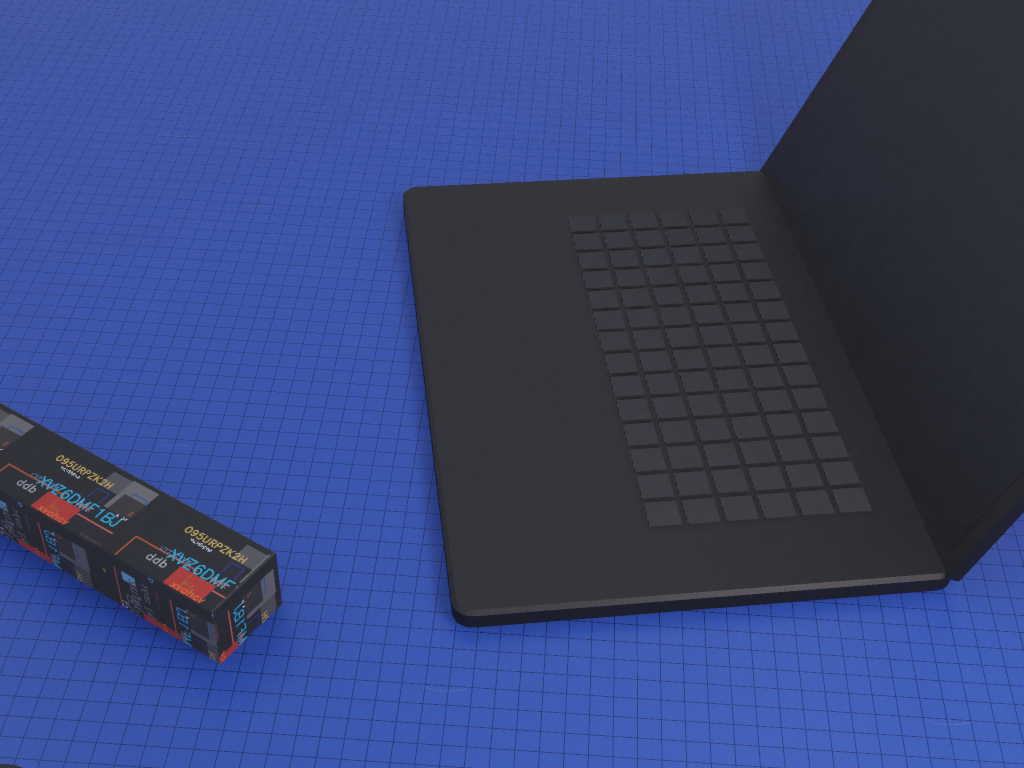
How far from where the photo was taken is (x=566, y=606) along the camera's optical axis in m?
0.67

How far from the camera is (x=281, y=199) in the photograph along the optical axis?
93.4cm

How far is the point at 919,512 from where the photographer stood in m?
0.72

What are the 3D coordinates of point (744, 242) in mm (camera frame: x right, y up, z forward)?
(141, 86, 890)

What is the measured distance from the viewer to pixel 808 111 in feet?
3.00

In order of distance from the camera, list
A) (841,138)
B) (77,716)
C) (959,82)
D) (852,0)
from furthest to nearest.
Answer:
1. (852,0)
2. (841,138)
3. (959,82)
4. (77,716)

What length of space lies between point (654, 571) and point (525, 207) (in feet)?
1.00

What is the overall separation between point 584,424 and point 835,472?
13.0 centimetres

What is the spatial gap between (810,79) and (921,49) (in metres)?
0.25

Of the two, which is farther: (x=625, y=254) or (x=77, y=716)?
(x=625, y=254)

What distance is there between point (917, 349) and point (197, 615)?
15.06 inches

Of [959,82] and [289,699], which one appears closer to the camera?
[289,699]

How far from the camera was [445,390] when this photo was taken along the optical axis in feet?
2.56

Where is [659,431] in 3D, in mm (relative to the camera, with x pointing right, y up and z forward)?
(76, -25, 761)

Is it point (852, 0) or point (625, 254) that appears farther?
point (852, 0)

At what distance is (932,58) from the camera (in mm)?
809

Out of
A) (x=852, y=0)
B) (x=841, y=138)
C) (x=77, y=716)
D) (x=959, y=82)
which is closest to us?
(x=77, y=716)

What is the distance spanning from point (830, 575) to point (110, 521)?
334 millimetres

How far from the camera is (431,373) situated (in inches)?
31.13

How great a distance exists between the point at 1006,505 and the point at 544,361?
0.26 metres

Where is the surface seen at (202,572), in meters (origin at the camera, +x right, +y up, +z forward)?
(-0.137, -0.083, 0.648)

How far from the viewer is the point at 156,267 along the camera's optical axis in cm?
87.6

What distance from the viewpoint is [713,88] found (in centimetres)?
105.4
